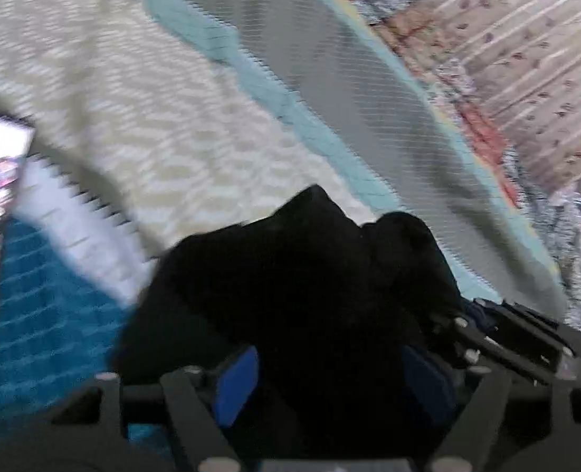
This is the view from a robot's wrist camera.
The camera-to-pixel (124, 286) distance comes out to 20 cm.
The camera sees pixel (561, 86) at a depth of 109 cm.
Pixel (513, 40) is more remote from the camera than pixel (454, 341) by 89 cm.
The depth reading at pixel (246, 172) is 33 cm.
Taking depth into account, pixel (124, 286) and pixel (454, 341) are 17 cm apart.
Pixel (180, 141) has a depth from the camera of 29 cm.
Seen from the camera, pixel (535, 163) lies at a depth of 132 cm.
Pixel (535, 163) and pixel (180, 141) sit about 149 cm from each other.
